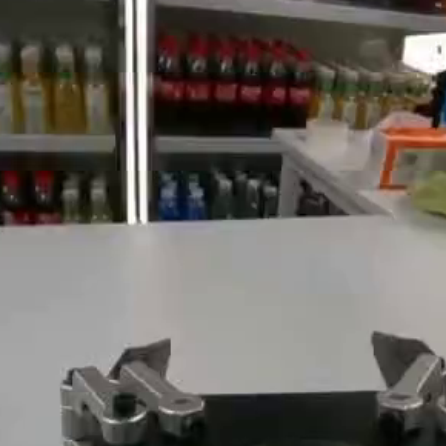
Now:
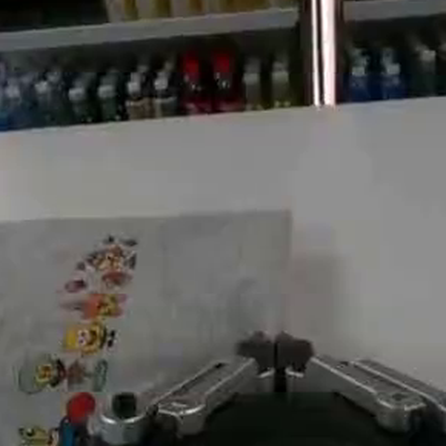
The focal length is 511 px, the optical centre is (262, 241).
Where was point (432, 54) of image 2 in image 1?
[229, 183]
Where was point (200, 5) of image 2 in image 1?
[24, 126]
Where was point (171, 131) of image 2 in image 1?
out of view
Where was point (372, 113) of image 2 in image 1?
[163, 230]
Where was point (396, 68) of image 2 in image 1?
[200, 192]
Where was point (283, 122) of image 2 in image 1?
[94, 235]
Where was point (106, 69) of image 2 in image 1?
out of view
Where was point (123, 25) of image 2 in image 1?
out of view
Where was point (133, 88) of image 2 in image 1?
out of view
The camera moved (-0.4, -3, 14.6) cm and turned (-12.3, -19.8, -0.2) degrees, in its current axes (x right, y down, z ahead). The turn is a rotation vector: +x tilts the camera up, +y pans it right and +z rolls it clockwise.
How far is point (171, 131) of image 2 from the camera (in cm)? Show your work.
Match in image 1: out of view, so can't triangulate
Estimated depth ~ 45.9 cm
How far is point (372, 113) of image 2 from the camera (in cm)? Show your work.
Match in image 1: (163, 230)
Lens distortion: small
Corrected for the turn = (163, 230) rotated by (12.3, 19.8, 0.2) degrees = (342, 117)
Shift in x = 342 - 372 = -30 px
Pixels from centre = 342 - 262 = 80 px
Depth = (focal length * move right - pixels from centre * move ahead) / shift = (511 * (-0.4) - 80 * 14.6) / (-30) = (-204.4 - 1168) / (-30) = -1372.4 / (-30) = 45.7 cm
